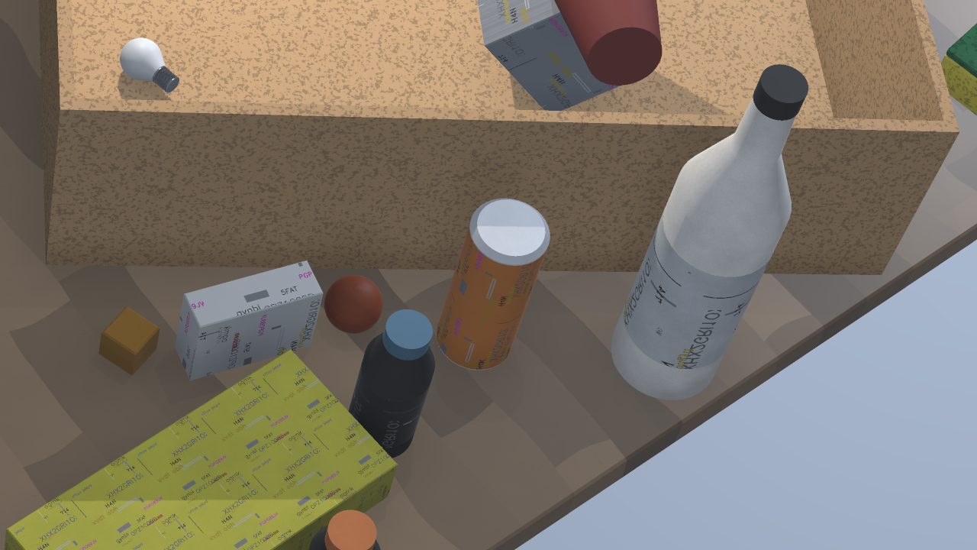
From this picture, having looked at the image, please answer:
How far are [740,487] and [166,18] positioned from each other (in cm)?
115.5

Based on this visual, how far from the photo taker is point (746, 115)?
159.7 cm

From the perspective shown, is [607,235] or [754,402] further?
[754,402]

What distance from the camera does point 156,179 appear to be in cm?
169.6

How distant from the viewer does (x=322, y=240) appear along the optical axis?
1.774 metres

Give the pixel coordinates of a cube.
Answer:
[129,341]

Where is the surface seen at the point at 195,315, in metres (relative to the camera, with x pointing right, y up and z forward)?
(-0.190, -0.026, 1.682)

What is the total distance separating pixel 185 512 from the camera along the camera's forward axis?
1.623 metres

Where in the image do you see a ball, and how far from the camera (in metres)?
[353,304], 1.745 metres

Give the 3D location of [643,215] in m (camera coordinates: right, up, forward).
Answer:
(0.106, 0.041, 1.794)

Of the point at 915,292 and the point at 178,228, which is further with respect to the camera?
the point at 915,292

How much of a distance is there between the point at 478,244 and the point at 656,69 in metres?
0.344

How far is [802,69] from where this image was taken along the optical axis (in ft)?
6.528

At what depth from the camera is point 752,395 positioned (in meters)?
2.920

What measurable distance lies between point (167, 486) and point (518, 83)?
461 mm

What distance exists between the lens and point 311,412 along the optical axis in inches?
66.26

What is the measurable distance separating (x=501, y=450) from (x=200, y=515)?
226mm

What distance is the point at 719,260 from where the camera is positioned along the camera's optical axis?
1.660 m
